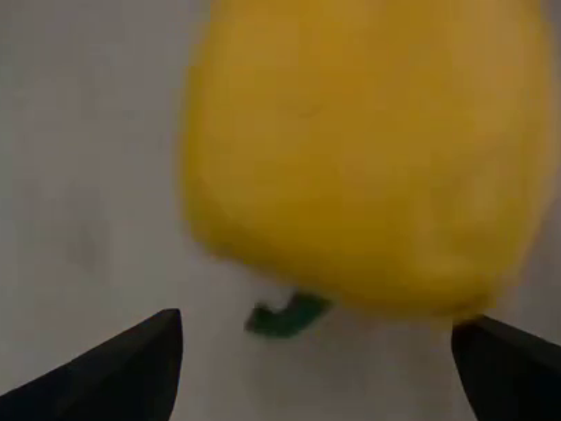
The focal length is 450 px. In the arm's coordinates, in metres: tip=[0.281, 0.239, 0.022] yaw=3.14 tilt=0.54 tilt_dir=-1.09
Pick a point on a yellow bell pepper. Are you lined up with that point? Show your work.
Yellow bell pepper: pixel (371, 153)
Where the gripper would land: (340, 322)
Offset right in the image ≈ 0.014 m
Offset up in the image ≈ 0.032 m
Image right, in the arm's axes = (cos(yaw), sin(yaw)) = (cos(3.14), sin(3.14)) = (-1.000, 0.002)
Image up, in the arm's axes = (-sin(yaw), cos(yaw)) = (-0.002, -1.000)
Move = offset right * image right + offset up * image up = 0.014 * (-1.000, 0.002) + 0.032 * (-0.002, -1.000) = (-0.014, -0.032) m
Goal = tip + move = (0.281, 0.239) + (-0.014, -0.032) = (0.267, 0.207) m
Distance to move = sqrt((-0.014)^2 + (-0.032)^2) = 0.035 m
Lined up (within 0.02 m)? 0.035 >= 0.02, so no
